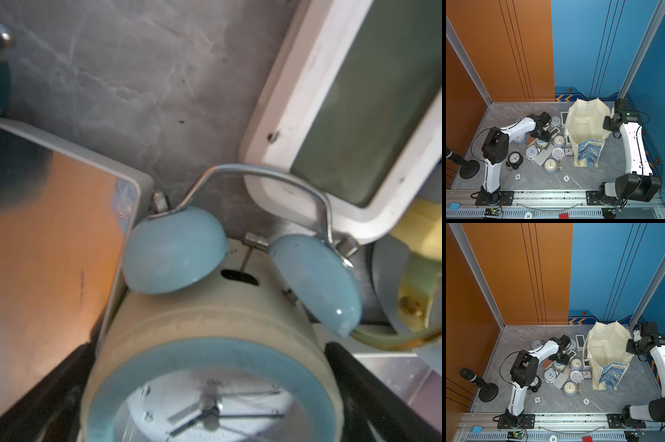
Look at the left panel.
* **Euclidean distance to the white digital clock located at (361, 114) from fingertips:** 4 in.
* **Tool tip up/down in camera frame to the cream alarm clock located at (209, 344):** Up.
